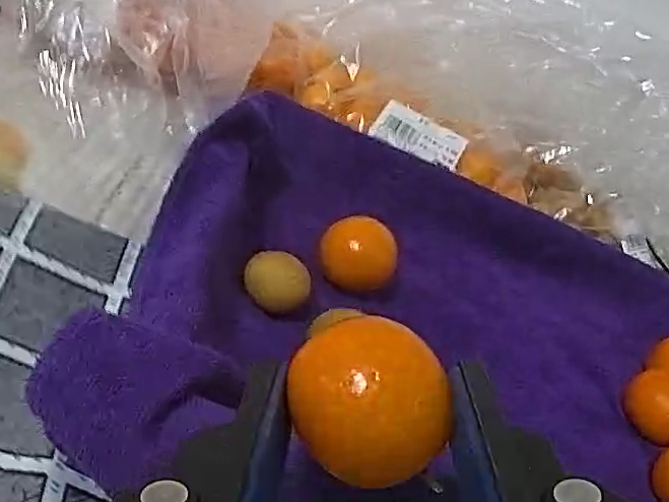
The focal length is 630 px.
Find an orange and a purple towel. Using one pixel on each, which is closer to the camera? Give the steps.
Orange: pixel (369, 399), depth ~ 10.3 cm
Purple towel: pixel (498, 285), depth ~ 33.8 cm
Depths: 10.3 < 33.8
Closer: orange
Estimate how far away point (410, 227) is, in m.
0.335
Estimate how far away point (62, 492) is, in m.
0.144
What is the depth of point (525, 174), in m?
0.424
